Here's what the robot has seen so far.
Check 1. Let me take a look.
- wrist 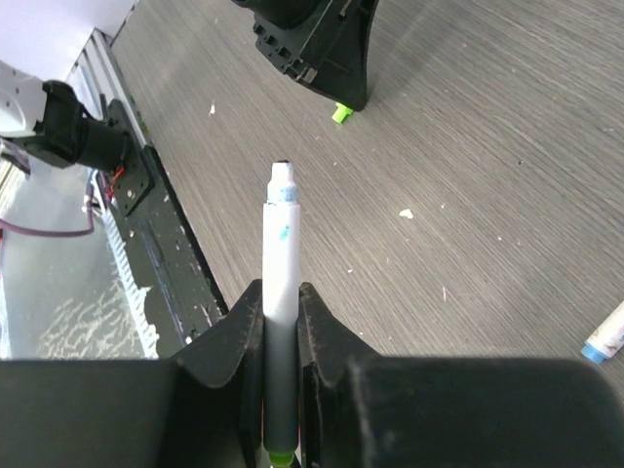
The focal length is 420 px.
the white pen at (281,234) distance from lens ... 0.103 metres
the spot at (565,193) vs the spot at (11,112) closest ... The spot at (565,193)
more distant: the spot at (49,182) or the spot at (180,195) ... The spot at (49,182)
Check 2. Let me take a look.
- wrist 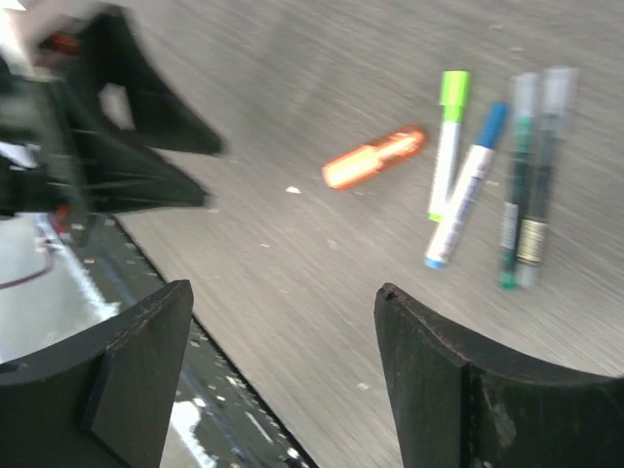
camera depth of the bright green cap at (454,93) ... 0.303 metres
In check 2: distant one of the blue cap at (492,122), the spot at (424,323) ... The blue cap at (492,122)
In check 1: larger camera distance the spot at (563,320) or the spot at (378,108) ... The spot at (378,108)
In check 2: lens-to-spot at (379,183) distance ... 0.348 metres
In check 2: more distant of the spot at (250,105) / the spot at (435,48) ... The spot at (250,105)
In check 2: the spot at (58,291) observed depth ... 0.644 metres
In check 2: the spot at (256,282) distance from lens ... 0.422 metres
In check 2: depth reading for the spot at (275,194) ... 0.406 metres
